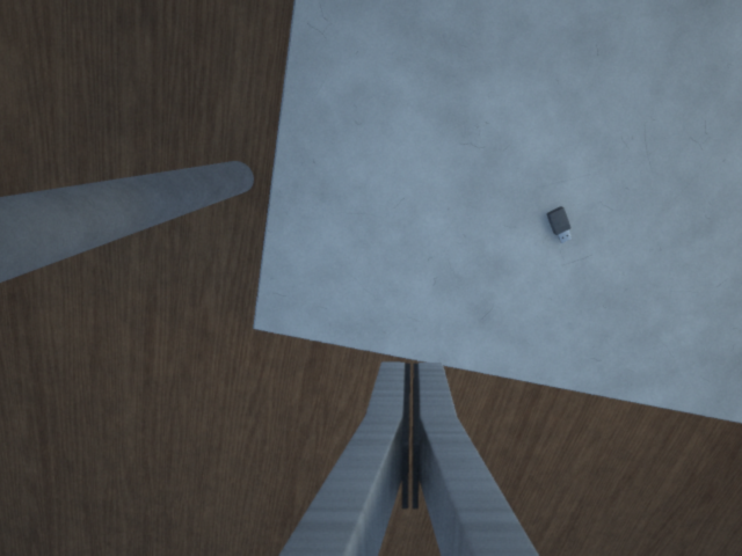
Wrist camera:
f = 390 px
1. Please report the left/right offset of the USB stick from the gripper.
Right by 15.6 centimetres.
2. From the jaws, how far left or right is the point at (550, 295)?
Right by 15.8 centimetres.
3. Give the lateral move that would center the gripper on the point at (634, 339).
Right by 27.0 centimetres.
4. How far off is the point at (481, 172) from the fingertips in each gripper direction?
Right by 7.0 centimetres, then up by 4.1 centimetres, then forward by 30.7 centimetres.
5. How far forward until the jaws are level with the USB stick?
30.2 centimetres.
